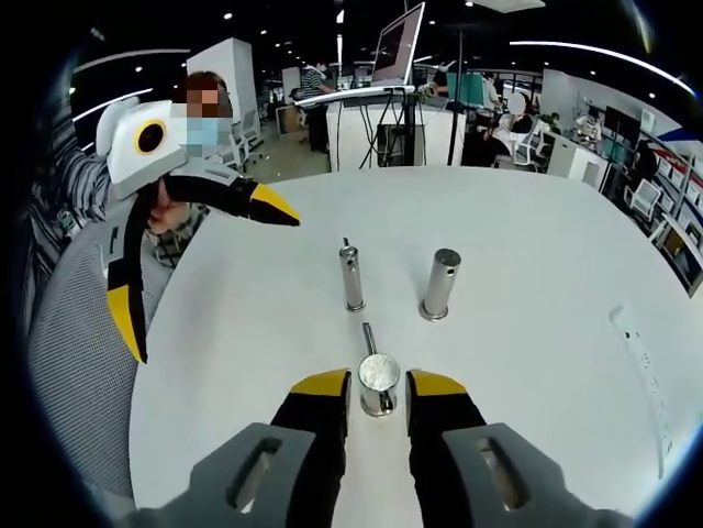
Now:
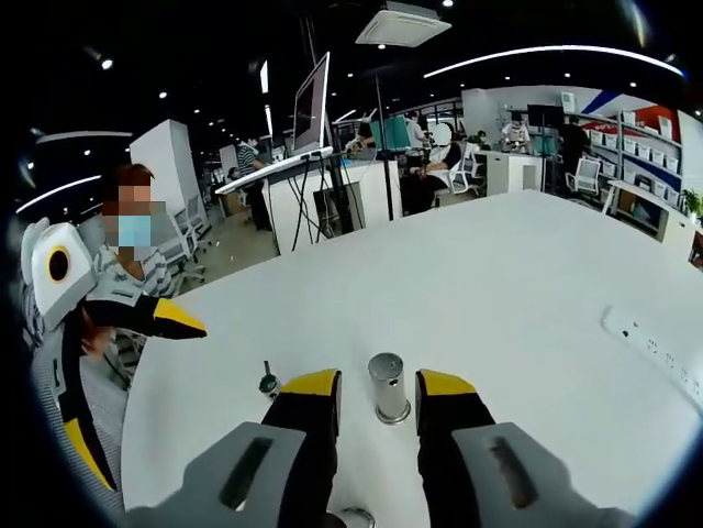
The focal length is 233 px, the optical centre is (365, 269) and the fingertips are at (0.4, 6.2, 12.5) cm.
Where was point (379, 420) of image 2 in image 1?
[420, 315]
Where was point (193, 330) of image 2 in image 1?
[287, 217]
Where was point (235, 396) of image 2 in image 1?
[285, 291]
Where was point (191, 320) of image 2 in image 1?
[287, 207]
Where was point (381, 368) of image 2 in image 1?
[444, 256]
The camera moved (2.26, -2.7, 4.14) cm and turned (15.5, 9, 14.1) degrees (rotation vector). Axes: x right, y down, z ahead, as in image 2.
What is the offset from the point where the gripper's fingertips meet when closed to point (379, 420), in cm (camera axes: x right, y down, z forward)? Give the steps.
Same point in image 1: (420, 315)
Lens distortion: too large to triangulate
Depth ≈ 14.5 cm
Right of the camera ≈ 1.0 cm
Down from the camera ≈ 11.1 cm
From the fingertips = (right, down, depth) − fingertips = (1.0, 11.1, 14.5) − (0.4, 6.2, 12.5) = (0.6, 4.9, 2.0) cm
Would closing now pinch that exact spot? no
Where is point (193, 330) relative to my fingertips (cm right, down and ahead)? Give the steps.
Same point in image 1: (287, 217)
Lens distortion: too large to triangulate
Depth ≈ 13.9 cm
Right of the camera ≈ -13.2 cm
Down from the camera ≈ 4.7 cm
From the fingertips = (right, down, depth) − fingertips = (-13.2, 4.7, 13.9) − (0.4, 6.2, 12.5) = (-13.6, -1.5, 1.4) cm
Would closing now pinch that exact spot? no
